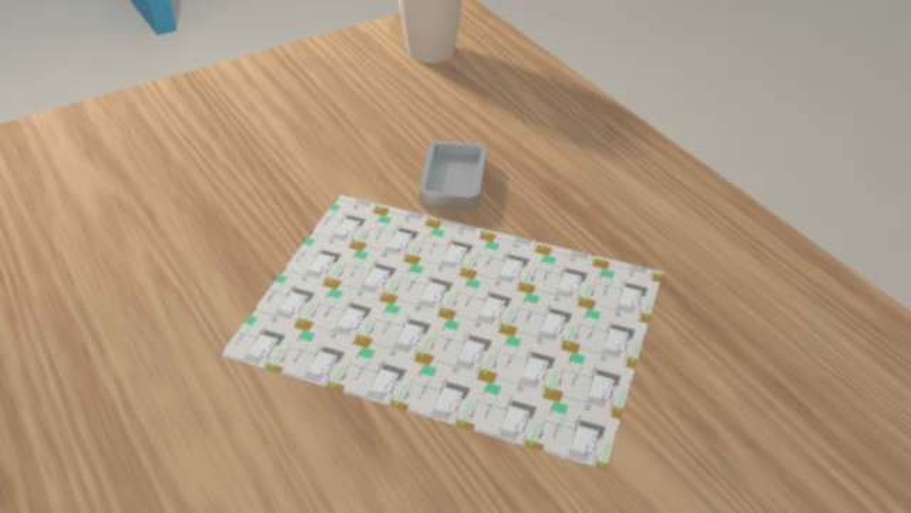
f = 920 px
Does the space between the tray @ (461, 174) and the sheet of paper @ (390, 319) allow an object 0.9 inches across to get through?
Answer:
no
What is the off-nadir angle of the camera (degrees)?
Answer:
48
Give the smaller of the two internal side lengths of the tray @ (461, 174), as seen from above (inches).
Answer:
1.7
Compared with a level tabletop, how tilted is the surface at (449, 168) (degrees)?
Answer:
0
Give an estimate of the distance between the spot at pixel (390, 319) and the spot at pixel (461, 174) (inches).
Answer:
7.6
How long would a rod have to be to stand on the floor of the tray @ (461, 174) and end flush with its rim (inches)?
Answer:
0.4
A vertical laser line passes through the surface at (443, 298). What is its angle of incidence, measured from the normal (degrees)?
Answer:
0
